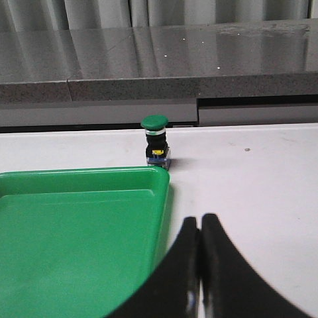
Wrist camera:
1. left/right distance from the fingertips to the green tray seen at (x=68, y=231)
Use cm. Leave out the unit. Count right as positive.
-15.3
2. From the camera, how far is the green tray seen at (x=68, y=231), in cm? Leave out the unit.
37.6
